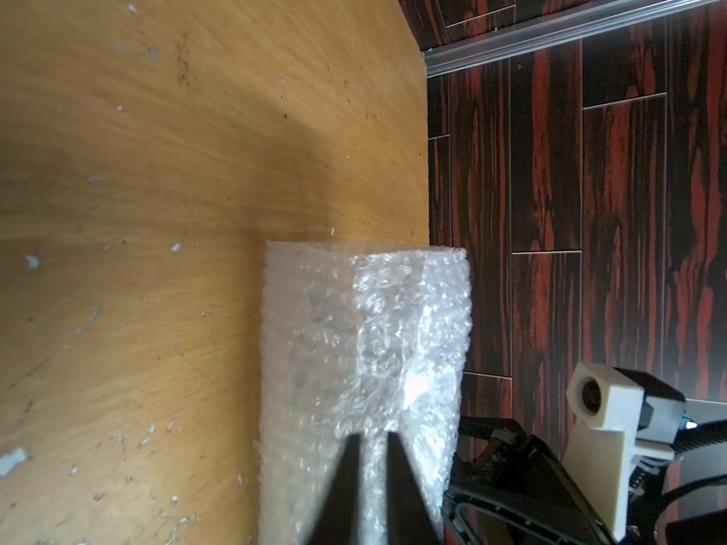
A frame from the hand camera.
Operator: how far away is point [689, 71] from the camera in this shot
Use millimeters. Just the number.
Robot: 464
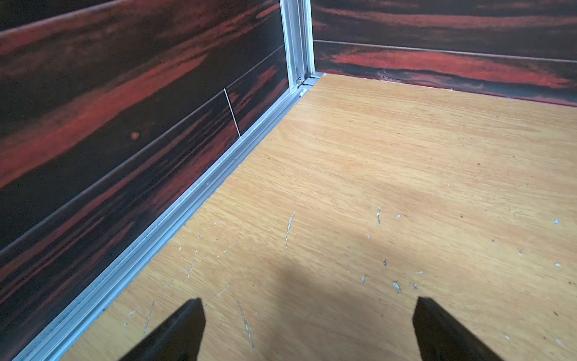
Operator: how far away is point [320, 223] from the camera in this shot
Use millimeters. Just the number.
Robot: 208
